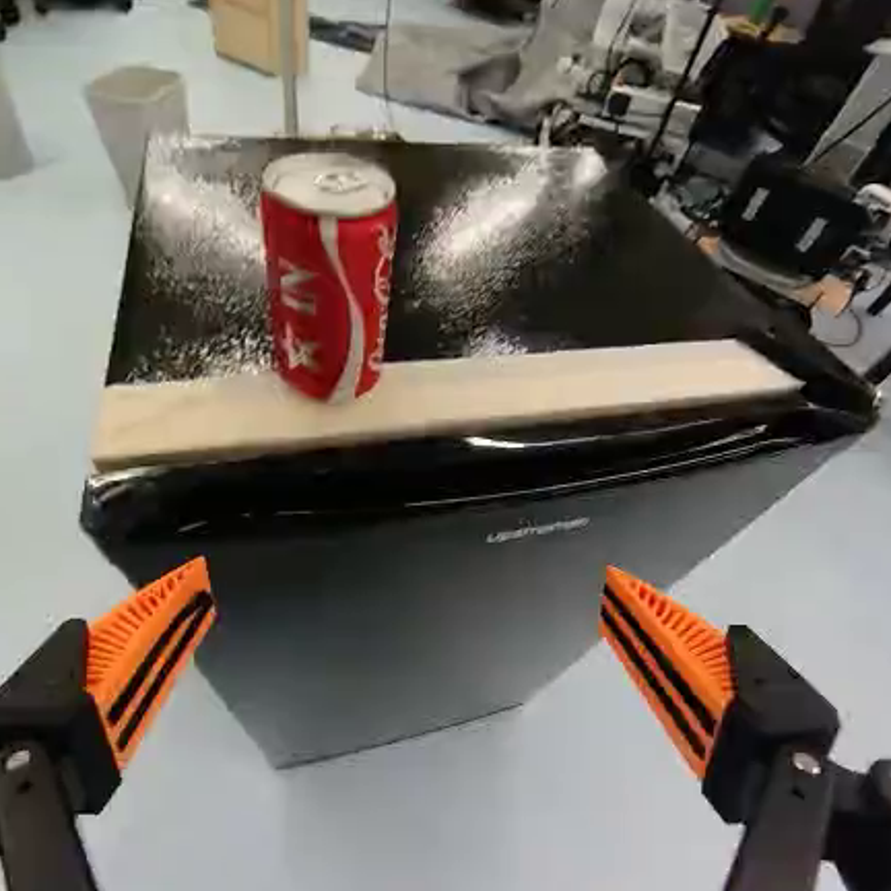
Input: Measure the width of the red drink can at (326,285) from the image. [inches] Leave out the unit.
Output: 2.2
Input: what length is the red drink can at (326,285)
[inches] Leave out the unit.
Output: 4.5
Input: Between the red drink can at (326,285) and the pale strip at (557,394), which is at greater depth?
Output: pale strip
